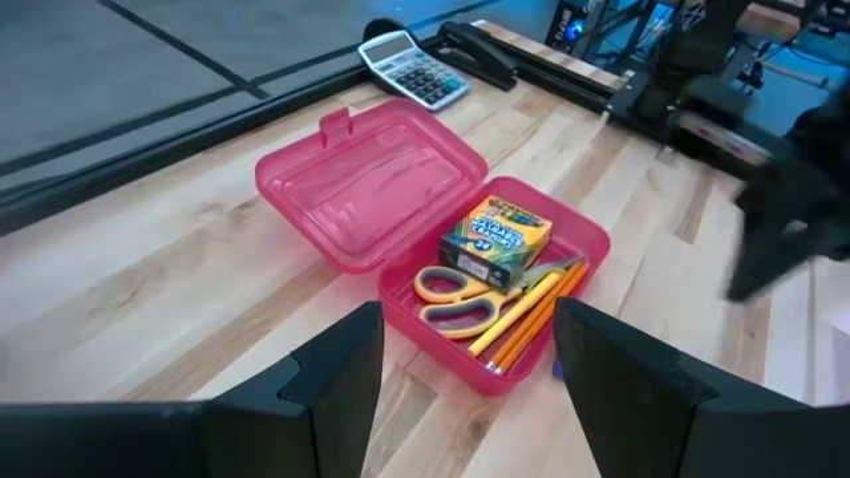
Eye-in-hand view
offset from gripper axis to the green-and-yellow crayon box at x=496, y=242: right 4.9 cm and down 7.6 cm
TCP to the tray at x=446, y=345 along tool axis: 18.0 cm
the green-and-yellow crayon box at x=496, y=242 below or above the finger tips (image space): above
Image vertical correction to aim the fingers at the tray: down
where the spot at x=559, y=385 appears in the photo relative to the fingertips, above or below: below
